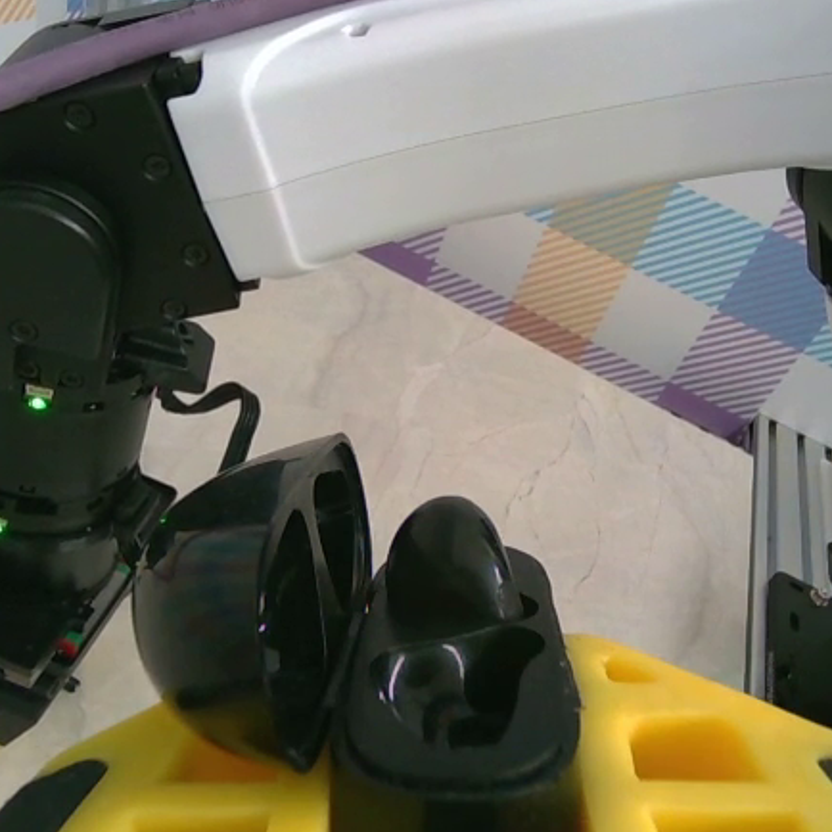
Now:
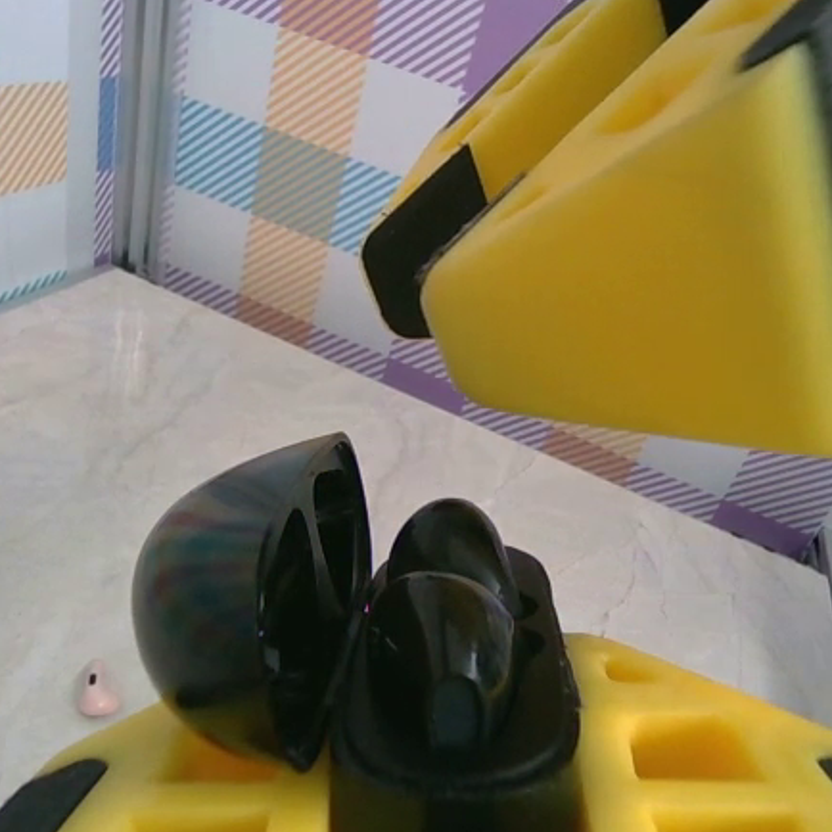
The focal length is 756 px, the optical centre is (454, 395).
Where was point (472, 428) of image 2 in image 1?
[434, 298]
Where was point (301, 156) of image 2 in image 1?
hidden
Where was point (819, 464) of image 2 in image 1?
[762, 353]
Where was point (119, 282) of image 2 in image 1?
hidden
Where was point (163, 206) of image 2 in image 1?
hidden
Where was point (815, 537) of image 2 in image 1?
[751, 422]
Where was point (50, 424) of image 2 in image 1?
hidden
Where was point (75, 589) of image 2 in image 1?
hidden
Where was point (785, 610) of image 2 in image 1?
[706, 482]
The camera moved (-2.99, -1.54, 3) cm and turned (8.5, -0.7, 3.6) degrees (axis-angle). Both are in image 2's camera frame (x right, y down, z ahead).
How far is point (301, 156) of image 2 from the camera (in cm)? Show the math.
Match in image 1: hidden, so can't triangulate
Depth ≈ 70.8 cm
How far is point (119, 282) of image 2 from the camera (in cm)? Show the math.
Match in image 1: hidden, so can't triangulate
Depth ≈ 71.2 cm
